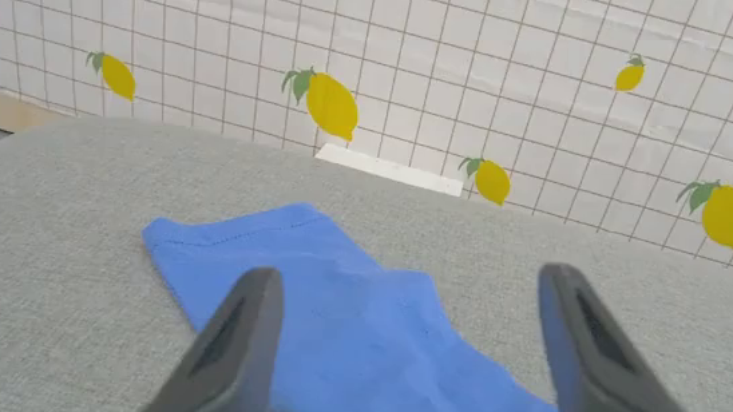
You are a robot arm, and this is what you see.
From the flat sleeve located at (399, 371), how far is point (601, 194), in inches? Digits only. 29.7
Verify: point (601, 194) has smaller depth from the camera than point (431, 343). nope
Can you tell how far point (297, 343) is from the camera, in inches? Digits only. 11.0
From the viewpoint of this shot, is the flat sleeve located at (399, 371) under 20 inches away? yep
Estimate the distance between the camera and point (512, 142). In inches, please. Digits only. 37.1
Depth to point (320, 347), please. In inches, please. Digits only. 11.0
From the camera's point of view, is point (134, 384) more than 20 inches away? nope
